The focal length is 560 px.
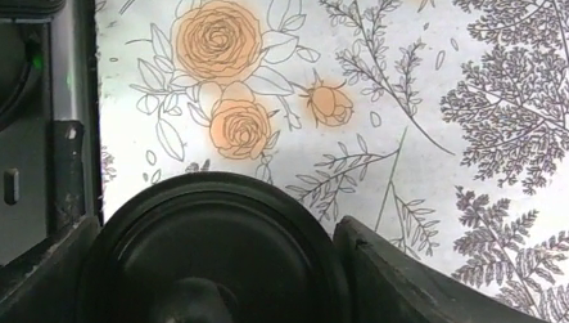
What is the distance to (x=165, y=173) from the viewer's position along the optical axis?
0.763 feet

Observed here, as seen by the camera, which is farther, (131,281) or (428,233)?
(428,233)

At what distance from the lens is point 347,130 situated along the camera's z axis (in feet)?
0.791

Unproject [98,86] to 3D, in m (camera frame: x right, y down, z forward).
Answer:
(-0.083, -0.033, 0.238)

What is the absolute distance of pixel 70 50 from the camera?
0.777ft

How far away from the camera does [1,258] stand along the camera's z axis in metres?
0.214

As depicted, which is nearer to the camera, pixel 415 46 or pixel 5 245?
pixel 5 245

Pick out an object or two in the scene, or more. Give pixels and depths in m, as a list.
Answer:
- black-lidded jar (213,315): 0.110 m

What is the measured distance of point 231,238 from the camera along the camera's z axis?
0.120 metres

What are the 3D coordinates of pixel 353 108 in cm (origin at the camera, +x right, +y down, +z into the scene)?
(2.9, -2.3, 24.3)

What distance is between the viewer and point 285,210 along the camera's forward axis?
0.404ft

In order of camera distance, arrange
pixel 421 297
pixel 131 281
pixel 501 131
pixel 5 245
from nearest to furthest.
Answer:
1. pixel 421 297
2. pixel 131 281
3. pixel 5 245
4. pixel 501 131

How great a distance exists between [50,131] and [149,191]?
0.129 m

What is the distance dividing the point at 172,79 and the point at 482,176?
13.7 cm

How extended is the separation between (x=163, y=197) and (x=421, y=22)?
171 millimetres

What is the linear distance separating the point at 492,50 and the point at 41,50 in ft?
0.641

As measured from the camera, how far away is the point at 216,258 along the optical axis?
0.118 m

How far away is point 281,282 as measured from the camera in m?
0.119
